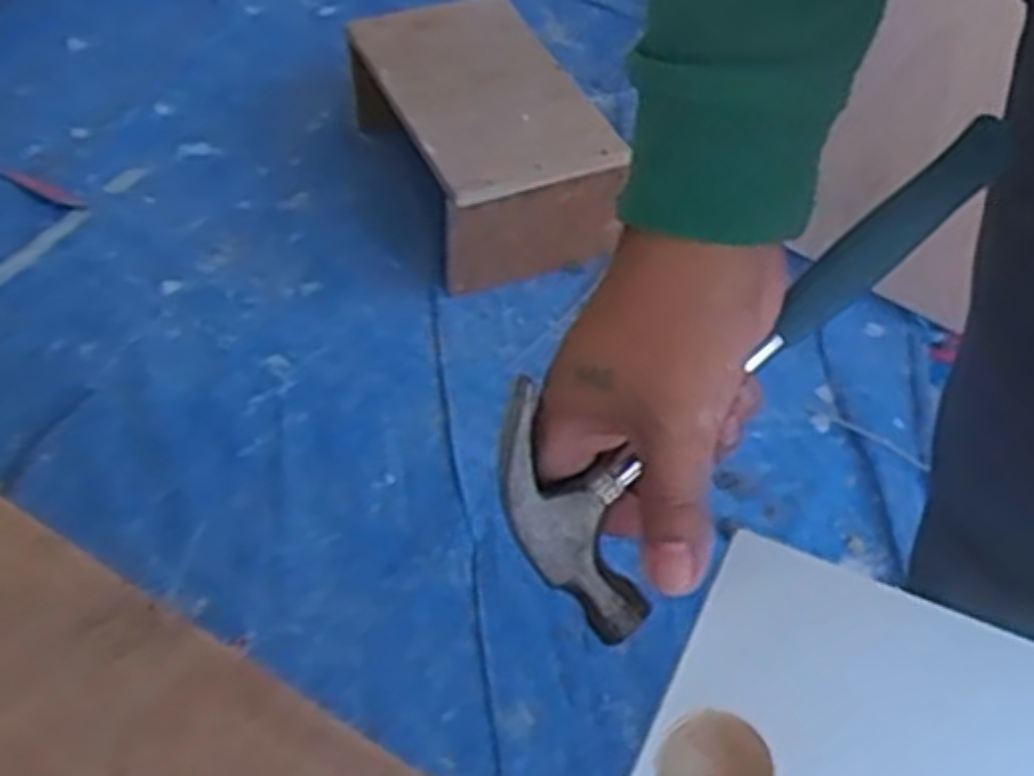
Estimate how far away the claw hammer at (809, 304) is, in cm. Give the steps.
Opposite edges: (997, 116), (592, 631)
Physical span across the line of sight ≈ 25.6 cm
Span in the image = sqrt((997 - 592)^2 + (631 - 116)^2) = 655 px
Focal length ≈ 1170 px
Distance from the camera = focal length * physical span / span in the image = 1170 * 25.6 / 655 = 45.7 cm
